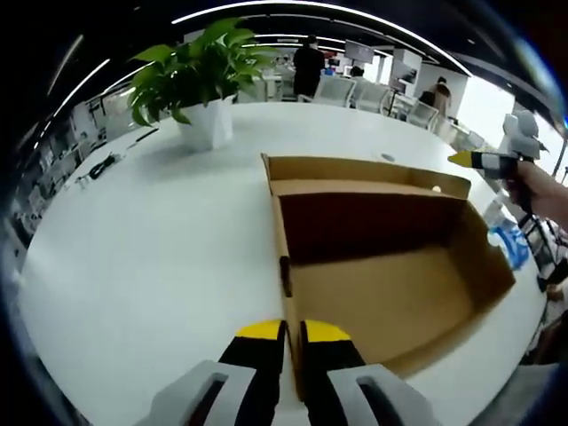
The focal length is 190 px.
What is the depth value of the open shoe box located at [382, 266]? 20.0 centimetres
Does the spot at [174, 226] appear deeper in the image than the spot at [358, 126]? Reply YES or NO. NO
Report the point-to-point distance between the open shoe box located at [382, 266] and the spot at [174, 226]. 29.4 centimetres
Depth difference? the spot at [439, 240] vs. the spot at [389, 312]. 7.2 centimetres
Please compare the spot at [154, 177] and the spot at [169, 97] and say which is nearer to the camera. the spot at [169, 97]
How far away from the viewer does the spot at [416, 345] sit? 13.5 centimetres
